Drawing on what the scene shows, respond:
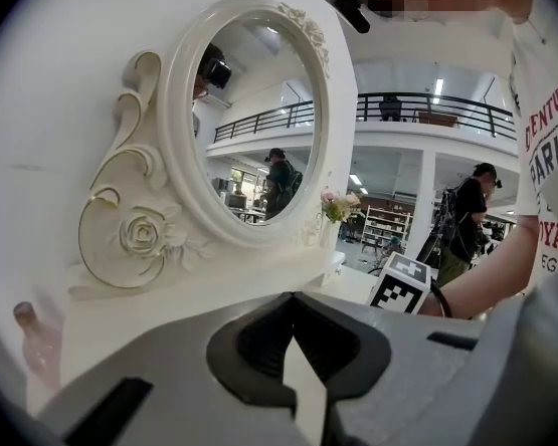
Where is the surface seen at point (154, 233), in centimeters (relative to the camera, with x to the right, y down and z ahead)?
(-15.9, 1.4, 16.5)

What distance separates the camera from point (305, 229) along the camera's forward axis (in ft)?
1.75

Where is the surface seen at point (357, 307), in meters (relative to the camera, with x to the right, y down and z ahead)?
(0.042, 0.047, 0.071)

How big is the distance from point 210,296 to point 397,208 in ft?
21.25

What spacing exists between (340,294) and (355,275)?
0.734 feet

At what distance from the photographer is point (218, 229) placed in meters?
0.25

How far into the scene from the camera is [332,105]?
479 mm

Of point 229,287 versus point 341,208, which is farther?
point 341,208

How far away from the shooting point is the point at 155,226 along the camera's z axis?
166mm

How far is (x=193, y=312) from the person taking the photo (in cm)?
17.7

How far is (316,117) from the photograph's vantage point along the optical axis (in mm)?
494

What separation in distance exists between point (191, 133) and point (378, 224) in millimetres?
6302

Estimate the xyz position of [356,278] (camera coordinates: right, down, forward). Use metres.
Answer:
(0.333, 0.245, 0.592)

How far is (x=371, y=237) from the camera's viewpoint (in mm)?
5037

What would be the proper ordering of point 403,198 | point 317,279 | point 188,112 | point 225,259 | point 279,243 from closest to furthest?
point 188,112 → point 225,259 → point 279,243 → point 317,279 → point 403,198

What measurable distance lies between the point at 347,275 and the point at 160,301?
0.66 metres

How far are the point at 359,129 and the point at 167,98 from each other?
321.9cm

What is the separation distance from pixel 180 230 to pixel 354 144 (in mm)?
3192

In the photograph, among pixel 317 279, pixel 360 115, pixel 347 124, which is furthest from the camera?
pixel 360 115

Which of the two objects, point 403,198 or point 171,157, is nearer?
point 171,157

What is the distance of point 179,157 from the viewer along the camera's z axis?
6.85 inches

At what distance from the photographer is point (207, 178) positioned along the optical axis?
0.710ft

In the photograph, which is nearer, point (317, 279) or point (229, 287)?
point (229, 287)
